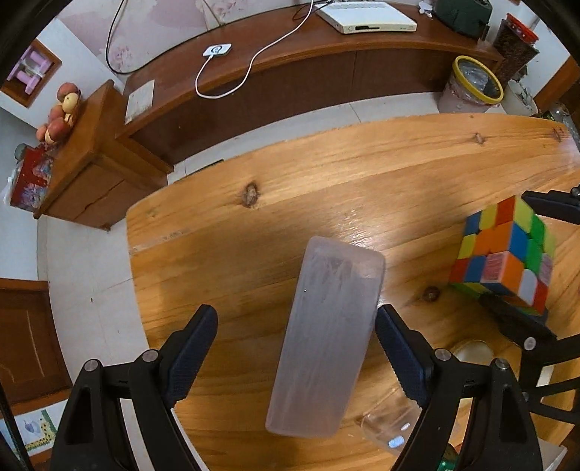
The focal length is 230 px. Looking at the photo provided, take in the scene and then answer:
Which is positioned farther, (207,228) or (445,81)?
(445,81)

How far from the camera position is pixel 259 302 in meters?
0.135

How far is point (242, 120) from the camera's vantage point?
2.567 feet

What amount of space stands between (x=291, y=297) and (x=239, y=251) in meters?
0.043

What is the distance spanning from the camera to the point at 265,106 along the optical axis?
74.5cm

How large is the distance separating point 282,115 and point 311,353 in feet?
3.027

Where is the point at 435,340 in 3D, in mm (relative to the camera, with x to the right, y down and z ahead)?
(95, 68, 117)

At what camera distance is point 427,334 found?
0.390 feet

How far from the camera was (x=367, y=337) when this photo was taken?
76mm

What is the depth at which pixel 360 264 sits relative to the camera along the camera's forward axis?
0.260 ft

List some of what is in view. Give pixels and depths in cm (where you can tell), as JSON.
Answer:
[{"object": "wooden bench", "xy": [331, 174], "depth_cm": 14.3}, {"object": "white set-top box", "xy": [364, 19]}, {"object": "plastic box", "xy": [326, 336], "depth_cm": 7.5}]

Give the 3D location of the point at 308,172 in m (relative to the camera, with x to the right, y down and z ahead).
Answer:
(0.012, -0.041, 0.145)

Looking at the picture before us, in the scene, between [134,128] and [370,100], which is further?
[370,100]

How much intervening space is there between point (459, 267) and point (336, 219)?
0.087 m

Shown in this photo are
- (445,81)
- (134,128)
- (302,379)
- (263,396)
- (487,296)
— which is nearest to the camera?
(302,379)

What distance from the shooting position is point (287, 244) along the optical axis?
139 millimetres

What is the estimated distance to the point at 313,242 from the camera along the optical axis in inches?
3.23

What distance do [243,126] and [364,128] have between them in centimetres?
79.9
